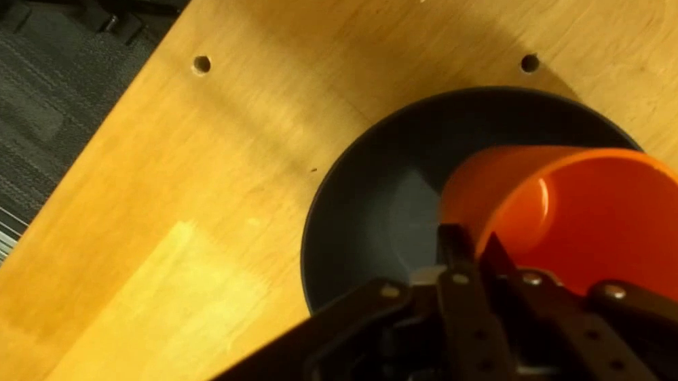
Q1. Please determine how far apart the cup at column 593, row 213 and the point at column 176, row 106 are.
A1. 0.229 m

Q2. Estimate the distance from the camera to the bowl at column 377, row 211.
A2. 0.284 m

Q3. I'd like to know how much farther the point at column 267, row 235 is than the point at column 593, row 94 from where the camera is.
A3. 0.052 m

Q4. How far is the bowl at column 377, row 211 away from the point at column 593, row 94?
A4. 0.133 m

